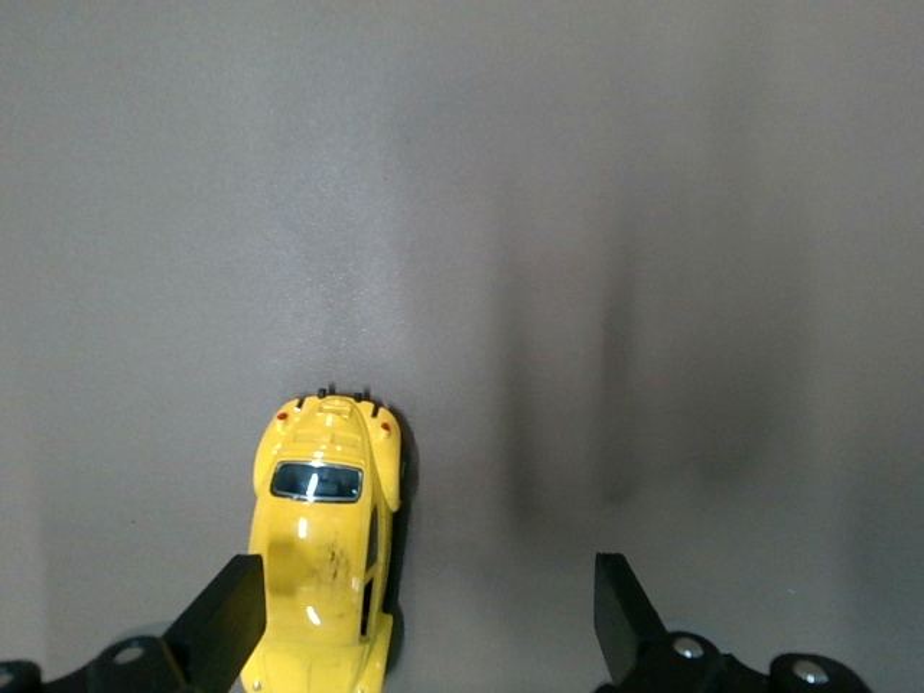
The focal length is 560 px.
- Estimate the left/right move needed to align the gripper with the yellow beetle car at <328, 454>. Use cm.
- Best guess: 2.9 cm left.
